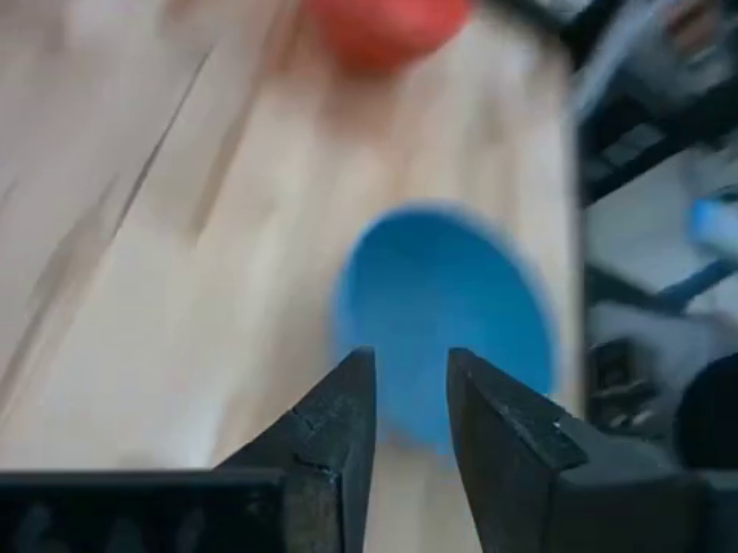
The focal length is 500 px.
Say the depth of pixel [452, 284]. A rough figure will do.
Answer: Pixel [452, 284] is at a depth of 36 cm.
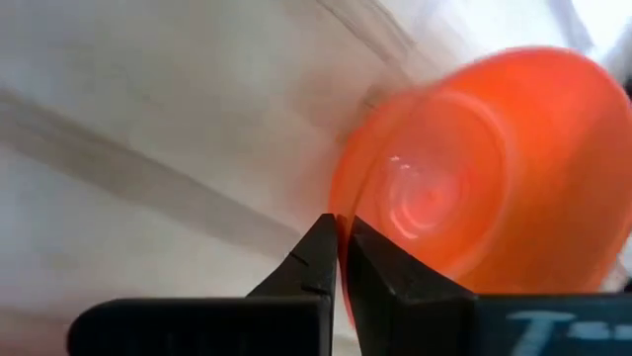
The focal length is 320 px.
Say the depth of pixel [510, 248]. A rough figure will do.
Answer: Pixel [510, 248] is at a depth of 15 cm.
